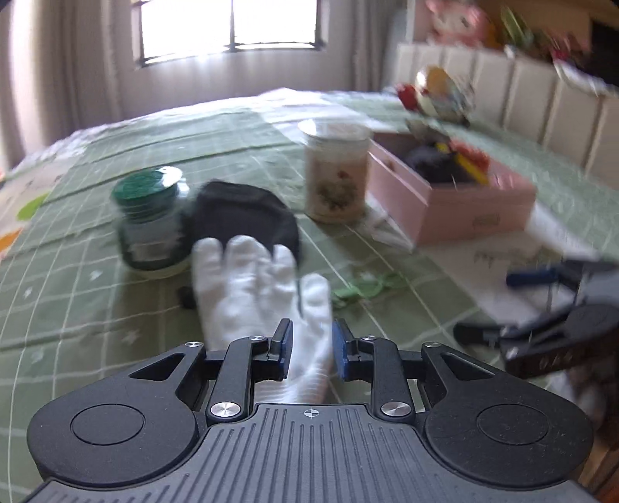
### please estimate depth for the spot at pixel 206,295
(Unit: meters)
0.197 m from the camera.

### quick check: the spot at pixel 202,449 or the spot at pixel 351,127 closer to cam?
The nearer one is the spot at pixel 202,449.

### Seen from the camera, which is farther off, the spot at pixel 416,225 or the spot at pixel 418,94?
The spot at pixel 418,94 is more distant.

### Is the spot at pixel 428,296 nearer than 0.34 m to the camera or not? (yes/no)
Yes.

